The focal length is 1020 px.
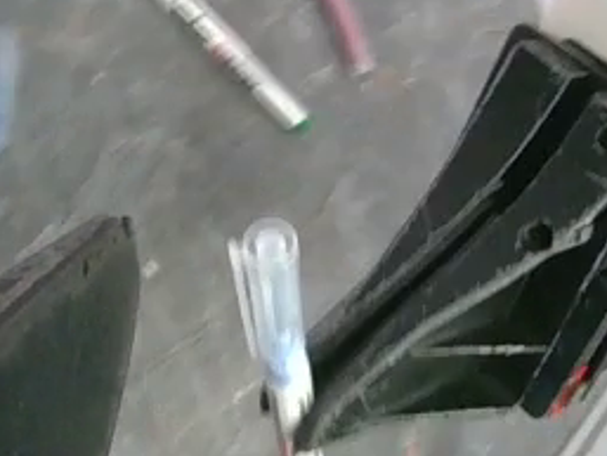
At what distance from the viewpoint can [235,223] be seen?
44.1cm

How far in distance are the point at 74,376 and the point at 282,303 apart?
0.108 meters

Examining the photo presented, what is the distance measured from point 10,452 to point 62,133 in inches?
10.93

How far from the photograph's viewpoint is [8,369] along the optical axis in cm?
10.5

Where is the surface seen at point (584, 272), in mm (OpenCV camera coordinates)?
(79, 12, 283)

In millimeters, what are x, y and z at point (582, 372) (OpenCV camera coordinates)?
(83, 42, 302)

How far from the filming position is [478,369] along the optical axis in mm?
298

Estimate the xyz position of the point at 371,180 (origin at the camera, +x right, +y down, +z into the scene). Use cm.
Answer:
(3.7, -2.5, 53.5)

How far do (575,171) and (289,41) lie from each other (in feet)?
0.807

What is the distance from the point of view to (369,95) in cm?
54.2

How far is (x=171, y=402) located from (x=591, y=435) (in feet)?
1.365

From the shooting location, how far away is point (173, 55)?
0.422m

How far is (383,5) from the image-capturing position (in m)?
0.566

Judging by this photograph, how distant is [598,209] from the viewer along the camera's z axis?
26.5 centimetres

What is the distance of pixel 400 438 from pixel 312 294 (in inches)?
3.83

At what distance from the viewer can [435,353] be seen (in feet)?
0.917

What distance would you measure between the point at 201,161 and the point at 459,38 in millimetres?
266

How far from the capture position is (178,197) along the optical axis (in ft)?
1.366
